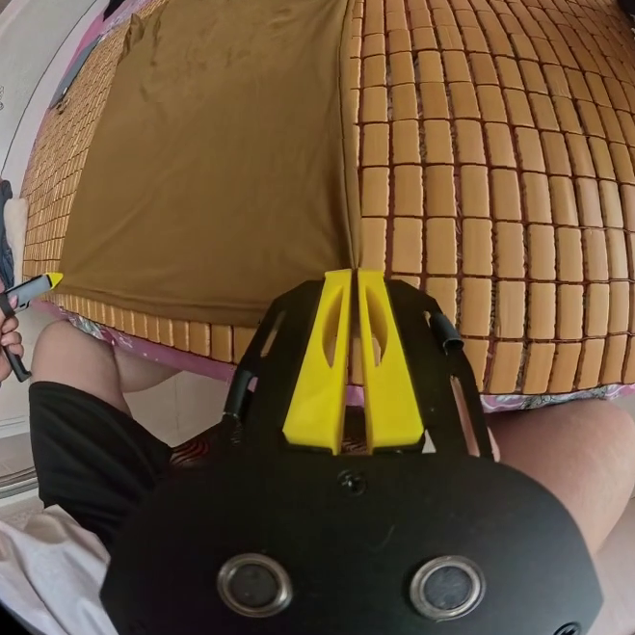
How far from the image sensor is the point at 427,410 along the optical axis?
6.5 centimetres

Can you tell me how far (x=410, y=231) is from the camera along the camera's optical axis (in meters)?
0.165

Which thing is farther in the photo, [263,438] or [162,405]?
[162,405]

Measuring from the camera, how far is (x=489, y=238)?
0.482 ft

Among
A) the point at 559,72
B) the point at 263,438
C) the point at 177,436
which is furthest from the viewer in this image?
the point at 177,436

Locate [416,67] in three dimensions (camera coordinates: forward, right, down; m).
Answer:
(0.149, 0.077, -0.201)

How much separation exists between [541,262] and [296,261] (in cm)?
17.0

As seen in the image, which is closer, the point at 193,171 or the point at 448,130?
the point at 448,130

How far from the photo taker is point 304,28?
18.0 cm

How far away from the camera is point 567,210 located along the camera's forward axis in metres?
0.125

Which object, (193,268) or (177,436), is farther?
(177,436)

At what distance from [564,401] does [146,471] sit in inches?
18.23

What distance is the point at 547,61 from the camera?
104 millimetres

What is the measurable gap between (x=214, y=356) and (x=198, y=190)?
147mm

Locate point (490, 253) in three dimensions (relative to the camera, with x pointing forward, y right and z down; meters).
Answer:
(0.148, 0.111, -0.038)

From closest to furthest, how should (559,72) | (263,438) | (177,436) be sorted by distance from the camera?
(263,438) < (559,72) < (177,436)

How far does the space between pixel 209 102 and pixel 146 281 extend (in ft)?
0.644

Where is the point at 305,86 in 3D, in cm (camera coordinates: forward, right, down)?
(18.0, -1.6, -19.8)

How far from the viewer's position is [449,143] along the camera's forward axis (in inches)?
5.83

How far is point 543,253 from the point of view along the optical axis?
135 mm

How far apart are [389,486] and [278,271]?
0.167 metres

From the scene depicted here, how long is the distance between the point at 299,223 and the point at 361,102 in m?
0.113

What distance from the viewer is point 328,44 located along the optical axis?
172mm
